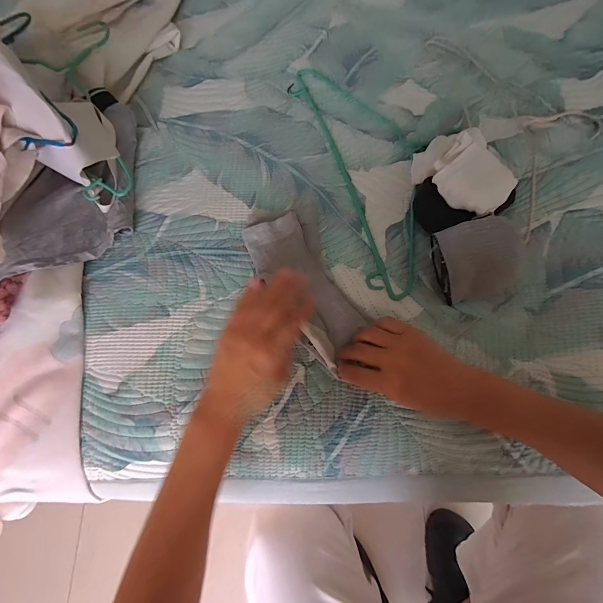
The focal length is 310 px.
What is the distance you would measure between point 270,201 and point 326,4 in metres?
0.407

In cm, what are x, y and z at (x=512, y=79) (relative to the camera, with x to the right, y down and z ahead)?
(31.6, -33.4, 46.6)

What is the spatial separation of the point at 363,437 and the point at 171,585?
0.214m

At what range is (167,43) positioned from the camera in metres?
0.513

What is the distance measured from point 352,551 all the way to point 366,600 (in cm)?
5.3

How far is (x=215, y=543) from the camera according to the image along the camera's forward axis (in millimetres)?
741

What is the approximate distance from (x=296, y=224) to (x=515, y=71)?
0.419 meters

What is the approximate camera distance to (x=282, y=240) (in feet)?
1.291

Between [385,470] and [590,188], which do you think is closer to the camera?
[385,470]

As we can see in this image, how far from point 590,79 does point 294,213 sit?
0.498 m

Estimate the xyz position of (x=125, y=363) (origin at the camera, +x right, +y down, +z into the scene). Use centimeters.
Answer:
(-21.4, 7.5, 37.7)

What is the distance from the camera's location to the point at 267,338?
29.6 centimetres

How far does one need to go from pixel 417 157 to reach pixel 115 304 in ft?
1.422

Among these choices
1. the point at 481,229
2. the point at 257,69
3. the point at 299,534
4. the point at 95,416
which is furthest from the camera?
the point at 257,69

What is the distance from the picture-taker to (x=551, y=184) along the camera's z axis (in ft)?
1.351

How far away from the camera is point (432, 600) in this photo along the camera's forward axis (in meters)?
0.631

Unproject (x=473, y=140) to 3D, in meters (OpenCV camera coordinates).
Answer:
(0.202, -0.190, 0.366)

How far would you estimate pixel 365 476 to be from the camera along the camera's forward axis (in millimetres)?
351

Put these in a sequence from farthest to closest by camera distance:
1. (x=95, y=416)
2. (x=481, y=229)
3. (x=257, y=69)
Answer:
1. (x=257, y=69)
2. (x=95, y=416)
3. (x=481, y=229)

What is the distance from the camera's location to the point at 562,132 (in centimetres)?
43.1

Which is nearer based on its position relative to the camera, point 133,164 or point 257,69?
point 133,164

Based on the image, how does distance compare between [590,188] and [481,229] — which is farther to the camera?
[590,188]

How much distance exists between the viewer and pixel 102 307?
0.395m
